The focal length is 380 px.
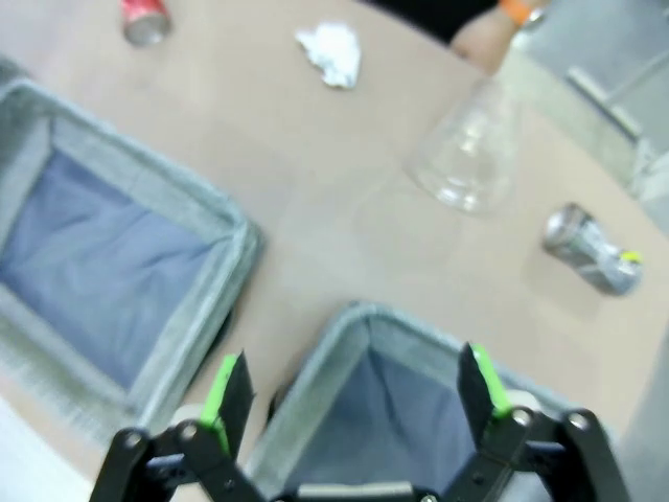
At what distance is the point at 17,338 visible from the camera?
10.72 inches

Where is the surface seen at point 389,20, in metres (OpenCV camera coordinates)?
(0.063, -0.264, 0.360)

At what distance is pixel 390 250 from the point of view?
1.092ft

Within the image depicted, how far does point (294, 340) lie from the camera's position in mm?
318

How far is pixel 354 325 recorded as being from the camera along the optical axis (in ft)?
1.01

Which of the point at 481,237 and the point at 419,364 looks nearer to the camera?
the point at 419,364

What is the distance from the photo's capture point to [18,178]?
29.4 cm

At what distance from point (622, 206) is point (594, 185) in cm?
5.2

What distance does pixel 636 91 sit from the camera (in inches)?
46.24

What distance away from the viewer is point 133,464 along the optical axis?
7.8 cm

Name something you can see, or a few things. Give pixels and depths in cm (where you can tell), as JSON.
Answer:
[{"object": "clear label-less bottle", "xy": [470, 152]}, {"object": "white paper wad", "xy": [331, 51], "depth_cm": 31.9}]

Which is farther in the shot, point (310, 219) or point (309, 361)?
point (310, 219)

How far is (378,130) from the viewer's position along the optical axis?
34.4cm

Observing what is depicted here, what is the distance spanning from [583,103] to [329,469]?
1824 mm

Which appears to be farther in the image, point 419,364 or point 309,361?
point 419,364

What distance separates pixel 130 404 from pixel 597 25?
1.79 meters

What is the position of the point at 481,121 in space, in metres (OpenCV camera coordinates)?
(0.152, -0.142, 0.354)

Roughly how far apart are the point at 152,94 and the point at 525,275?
41.1 cm
